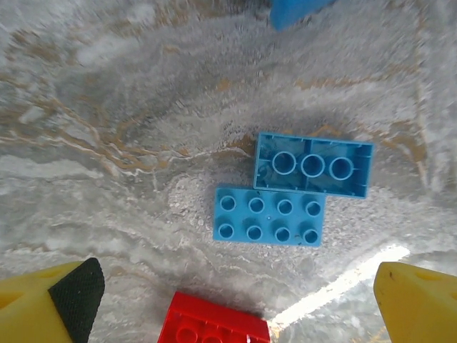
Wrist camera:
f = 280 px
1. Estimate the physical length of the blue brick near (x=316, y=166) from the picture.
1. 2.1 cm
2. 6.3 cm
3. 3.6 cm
2. 6.3 cm
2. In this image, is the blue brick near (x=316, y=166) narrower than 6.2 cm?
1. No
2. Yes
2. Yes
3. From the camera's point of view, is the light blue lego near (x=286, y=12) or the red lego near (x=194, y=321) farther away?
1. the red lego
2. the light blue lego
1. the red lego
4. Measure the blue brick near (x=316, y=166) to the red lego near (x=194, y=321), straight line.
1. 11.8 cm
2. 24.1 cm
1. 11.8 cm
